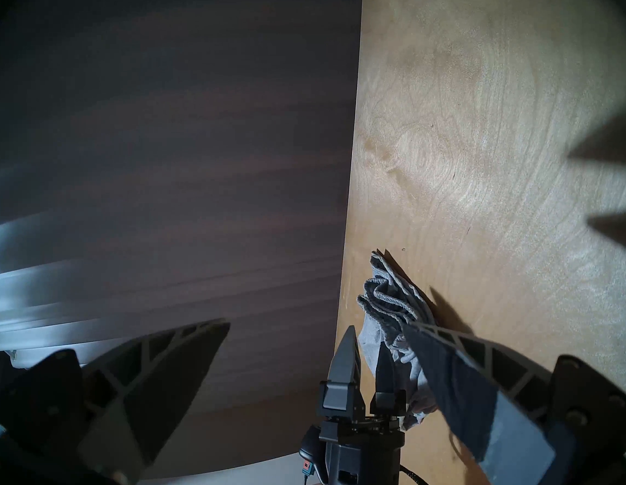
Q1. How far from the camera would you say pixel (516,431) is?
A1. 1.9 inches.

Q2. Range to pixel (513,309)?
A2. 7.6 inches.

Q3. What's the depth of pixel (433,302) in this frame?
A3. 11.8 inches.

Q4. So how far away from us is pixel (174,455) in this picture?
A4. 62.0 inches.

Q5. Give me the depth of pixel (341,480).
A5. 8.7 inches.

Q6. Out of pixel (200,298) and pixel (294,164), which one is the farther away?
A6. Pixel (200,298).

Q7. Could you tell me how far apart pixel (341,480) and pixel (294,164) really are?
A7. 36.6 inches.

